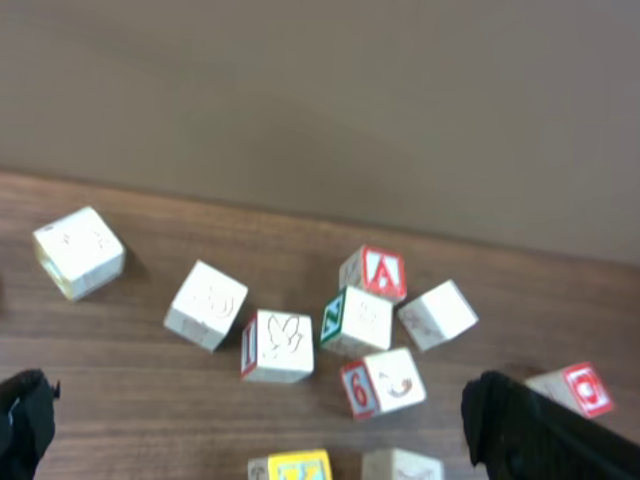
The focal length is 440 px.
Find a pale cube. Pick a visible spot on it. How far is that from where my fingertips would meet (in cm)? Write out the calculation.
Where the fingertips would meet: pixel (263, 393), depth ≈ 9.5 cm
Pale cube: pixel (210, 295), depth ≈ 21.6 cm
Ahead = object depth - fingertip depth = 21.6 - 9.5 = 12.1 cm
Right of the fingertips ≈ -2.7 cm
Down from the fingertips ≈ -0.5 cm
Distance = √(ahead² + right² + down²) = √(12.1² + (-2.7)² + (-0.5)²) = 12.4 cm
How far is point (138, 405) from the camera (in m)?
0.208
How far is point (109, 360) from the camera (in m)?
0.214
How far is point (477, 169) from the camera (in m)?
0.276
